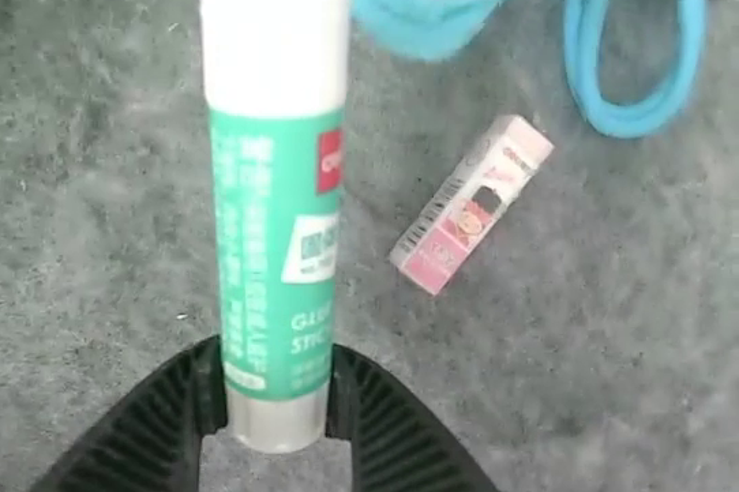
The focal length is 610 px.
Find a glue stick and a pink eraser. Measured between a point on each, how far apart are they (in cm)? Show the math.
Glue stick: pixel (274, 181), depth ≈ 9.0 cm
Pink eraser: pixel (471, 206), depth ≈ 18.8 cm
Offset across the image ≈ 5.4 cm
Depth offset = 18.8 − 9.0 = 9.8 cm
Distance = √(offset across the image² + depth offset²) = √(5.4² + 9.8²) = 11.2 cm
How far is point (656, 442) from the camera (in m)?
0.23
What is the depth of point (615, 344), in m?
0.22
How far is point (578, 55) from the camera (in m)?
0.19
